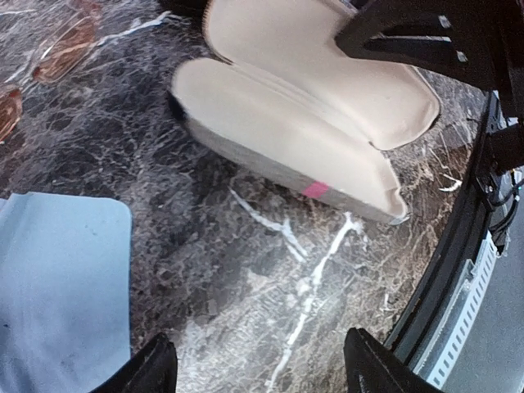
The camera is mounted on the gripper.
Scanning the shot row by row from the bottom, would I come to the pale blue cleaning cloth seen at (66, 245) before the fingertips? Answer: No.
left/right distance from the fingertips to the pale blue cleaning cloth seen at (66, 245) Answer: Around 0.12 metres left.
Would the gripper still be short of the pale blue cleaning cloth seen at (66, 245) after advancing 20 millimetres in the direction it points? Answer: Yes.
